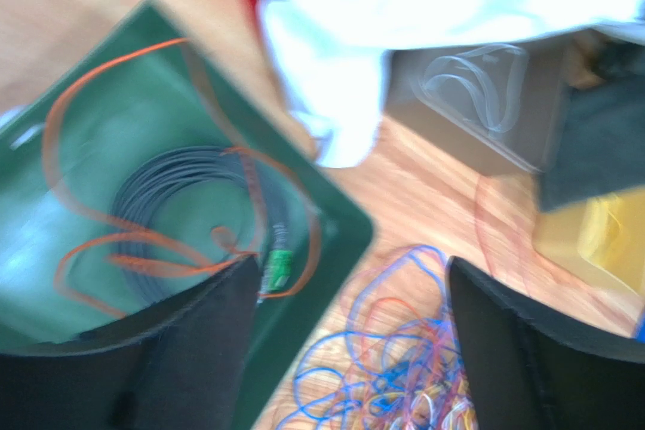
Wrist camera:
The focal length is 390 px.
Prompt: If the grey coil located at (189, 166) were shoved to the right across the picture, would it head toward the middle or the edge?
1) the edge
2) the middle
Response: 2

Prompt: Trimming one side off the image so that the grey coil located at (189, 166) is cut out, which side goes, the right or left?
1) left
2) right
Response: 1

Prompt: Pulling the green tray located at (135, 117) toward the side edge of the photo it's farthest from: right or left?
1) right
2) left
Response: 1

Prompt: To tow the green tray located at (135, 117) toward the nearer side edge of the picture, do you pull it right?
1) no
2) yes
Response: 1

